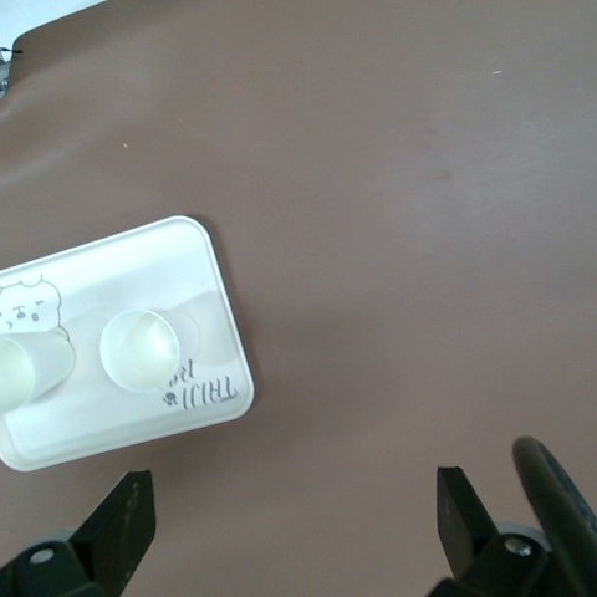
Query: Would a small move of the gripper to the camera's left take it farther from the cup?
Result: No.
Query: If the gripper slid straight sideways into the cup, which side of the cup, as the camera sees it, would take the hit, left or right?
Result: Right.
